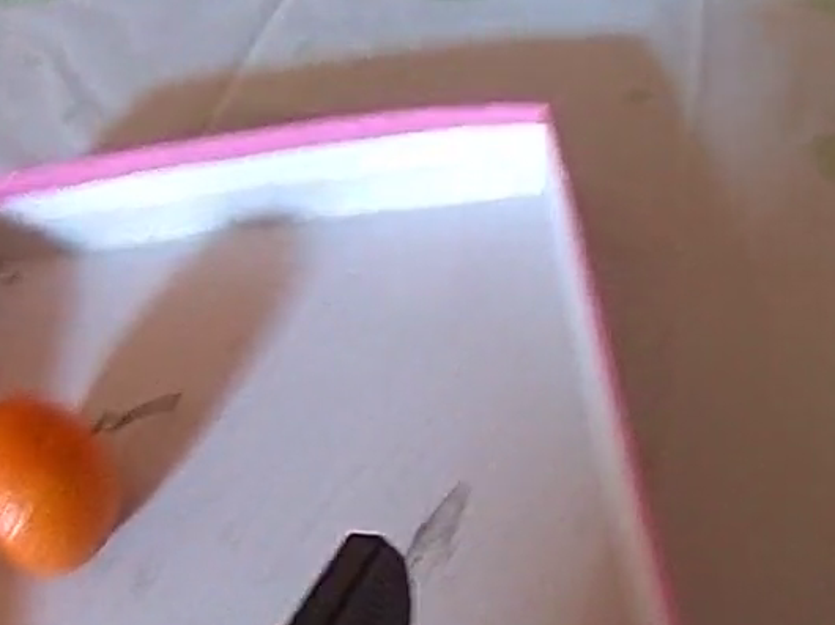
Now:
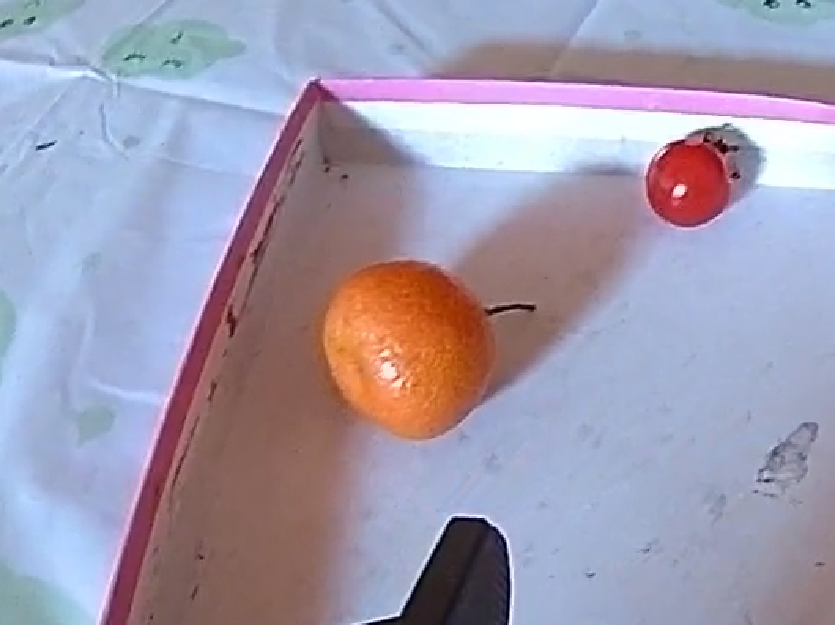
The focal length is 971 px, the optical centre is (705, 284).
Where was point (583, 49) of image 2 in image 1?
[251, 75]
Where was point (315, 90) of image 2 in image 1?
out of view
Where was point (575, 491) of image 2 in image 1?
[221, 602]
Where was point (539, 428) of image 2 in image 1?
[185, 536]
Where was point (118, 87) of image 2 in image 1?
out of view
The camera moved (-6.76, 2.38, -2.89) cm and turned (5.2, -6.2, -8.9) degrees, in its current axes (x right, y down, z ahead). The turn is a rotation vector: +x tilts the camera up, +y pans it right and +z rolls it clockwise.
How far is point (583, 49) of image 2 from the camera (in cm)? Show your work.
Same point in image 1: (251, 75)
Lens distortion: too large to triangulate
Depth by eye ≈ 36.2 cm
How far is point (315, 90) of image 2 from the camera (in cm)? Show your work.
Same point in image 1: out of view, so can't triangulate
Depth by eye ≈ 27.7 cm
